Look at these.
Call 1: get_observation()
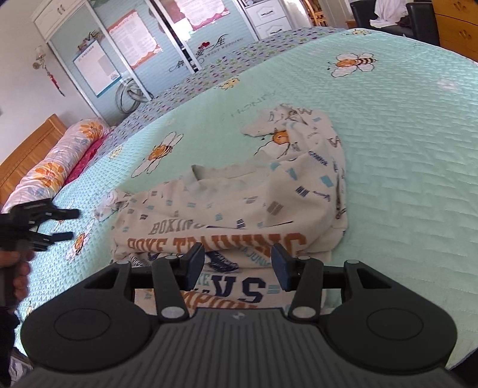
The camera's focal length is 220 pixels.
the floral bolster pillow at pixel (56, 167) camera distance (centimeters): 96
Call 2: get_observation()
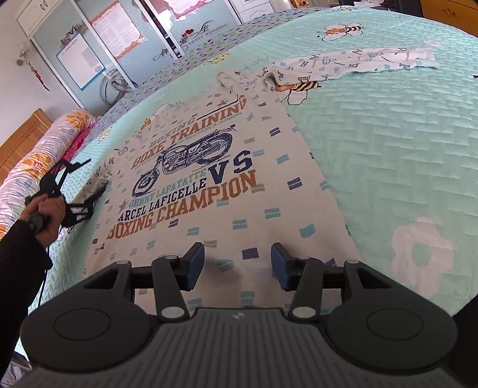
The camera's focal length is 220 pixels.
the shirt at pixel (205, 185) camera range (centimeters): 24
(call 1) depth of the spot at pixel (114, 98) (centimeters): 212
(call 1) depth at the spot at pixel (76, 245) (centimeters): 47
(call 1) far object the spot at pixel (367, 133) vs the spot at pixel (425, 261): spot at pixel (367, 133)
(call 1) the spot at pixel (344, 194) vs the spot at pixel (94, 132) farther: spot at pixel (94, 132)
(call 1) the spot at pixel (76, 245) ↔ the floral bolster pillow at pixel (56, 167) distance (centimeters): 85
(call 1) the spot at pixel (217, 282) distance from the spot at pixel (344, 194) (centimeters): 16
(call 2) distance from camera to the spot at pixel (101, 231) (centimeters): 30
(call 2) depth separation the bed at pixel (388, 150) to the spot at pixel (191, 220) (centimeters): 5
